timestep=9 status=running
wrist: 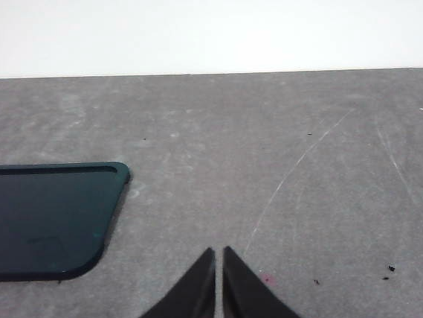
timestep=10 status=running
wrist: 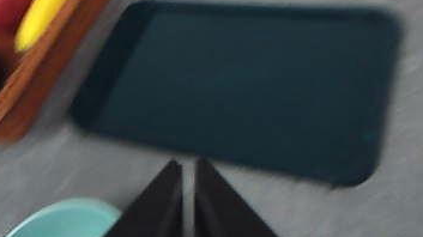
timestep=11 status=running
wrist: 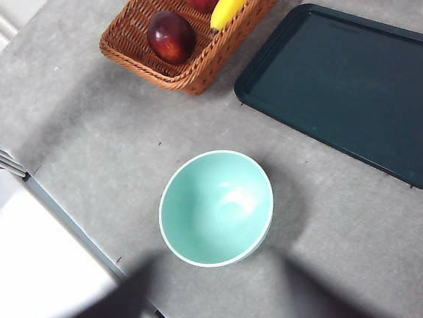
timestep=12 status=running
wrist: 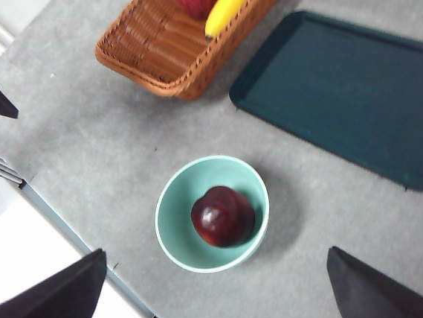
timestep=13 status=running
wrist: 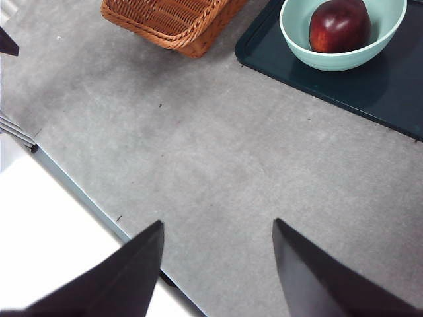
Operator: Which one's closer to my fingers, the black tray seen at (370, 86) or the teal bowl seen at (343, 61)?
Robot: the teal bowl
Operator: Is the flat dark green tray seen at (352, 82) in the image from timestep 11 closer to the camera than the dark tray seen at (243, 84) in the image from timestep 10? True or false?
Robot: true
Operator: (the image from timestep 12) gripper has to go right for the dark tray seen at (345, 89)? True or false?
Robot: true
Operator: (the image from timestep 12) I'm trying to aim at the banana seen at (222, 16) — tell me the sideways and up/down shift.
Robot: right: 0.007 m; up: 0.109 m
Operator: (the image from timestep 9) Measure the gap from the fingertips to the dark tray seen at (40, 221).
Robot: 0.250 m
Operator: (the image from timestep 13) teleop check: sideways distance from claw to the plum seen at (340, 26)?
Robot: right: 0.122 m
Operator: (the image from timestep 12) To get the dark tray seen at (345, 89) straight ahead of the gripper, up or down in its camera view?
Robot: up
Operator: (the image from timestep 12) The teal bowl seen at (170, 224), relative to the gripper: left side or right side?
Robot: left
